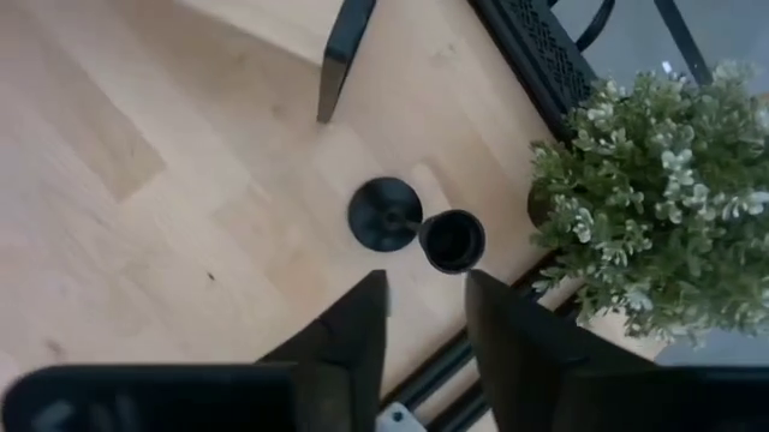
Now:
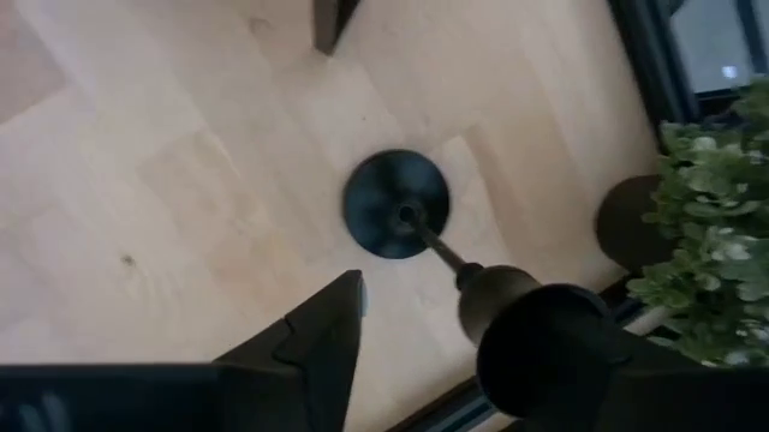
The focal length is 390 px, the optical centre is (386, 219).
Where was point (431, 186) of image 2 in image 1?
[406, 198]
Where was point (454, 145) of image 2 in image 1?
[419, 169]
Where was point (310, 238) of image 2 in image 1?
[330, 245]
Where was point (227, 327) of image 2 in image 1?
[281, 315]
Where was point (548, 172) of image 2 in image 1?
[486, 177]
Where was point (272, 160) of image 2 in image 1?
[298, 196]
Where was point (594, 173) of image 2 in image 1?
[519, 174]
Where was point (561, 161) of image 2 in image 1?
[494, 169]
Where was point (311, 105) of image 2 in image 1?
[320, 156]
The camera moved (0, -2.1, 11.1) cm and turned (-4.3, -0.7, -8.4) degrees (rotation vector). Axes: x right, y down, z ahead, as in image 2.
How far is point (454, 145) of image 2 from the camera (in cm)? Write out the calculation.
Same point in image 1: (419, 169)
Lens distortion: small
Corrected for the turn = (419, 169) rotated by (4.3, 0.7, 8.4) degrees = (433, 145)
Shift in x = 433 - 454 = -21 px
Pixels from centre = 433 - 386 = 47 px
Depth = (focal length * move right - pixels from centre * move ahead) / shift = (390 * 0 - 47 * 11.1) / (-21) = (0 - 521.7) / (-21) = -521.7 / (-21) = 24.8 cm
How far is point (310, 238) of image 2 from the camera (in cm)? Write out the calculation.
Same point in image 1: (330, 245)
Lens distortion: small
Corrected for the turn = (330, 245) rotated by (4.3, 0.7, 8.4) degrees = (334, 208)
Shift in y = 208 - 238 = -30 px
Pixels from centre = 208 - 219 = -11 px
Depth = (focal length * move down - pixels from centre * move ahead) / shift = (390 * (-2.1) - (-11) * 11.1) / (-30) = (-819 - (-122.1)) / (-30) = -696.9 / (-30) = 23.2 cm
